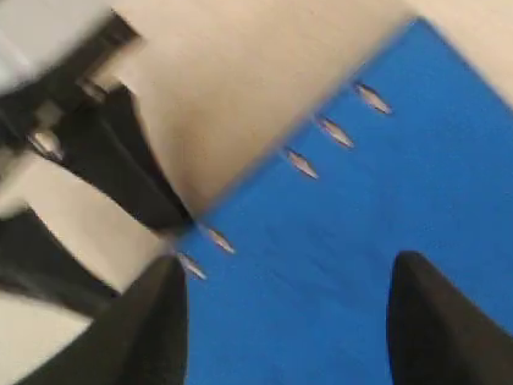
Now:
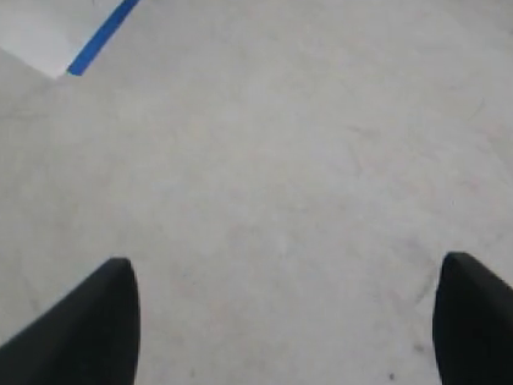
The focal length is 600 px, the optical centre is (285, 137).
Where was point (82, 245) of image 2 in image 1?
hidden
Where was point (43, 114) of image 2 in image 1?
hidden
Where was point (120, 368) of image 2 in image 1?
on the gripper
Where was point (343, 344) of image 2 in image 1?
hidden
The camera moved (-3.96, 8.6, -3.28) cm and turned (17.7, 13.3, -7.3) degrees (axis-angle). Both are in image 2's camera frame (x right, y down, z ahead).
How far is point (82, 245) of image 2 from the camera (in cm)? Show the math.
Same point in image 1: hidden, so can't triangulate
Estimated depth ≈ 27.0 cm
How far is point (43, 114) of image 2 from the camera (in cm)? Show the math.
Same point in image 1: hidden, so can't triangulate
Estimated depth ≈ 28.9 cm
